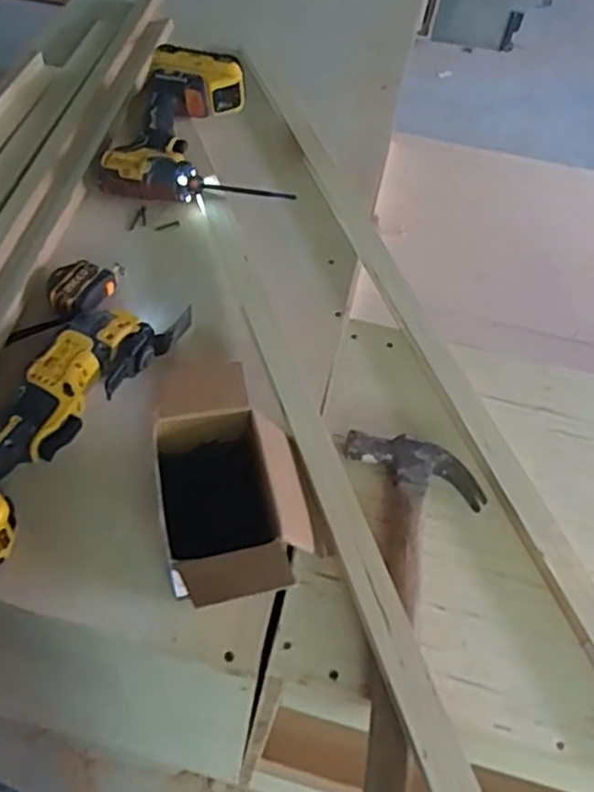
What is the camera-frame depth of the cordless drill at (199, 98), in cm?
89.0
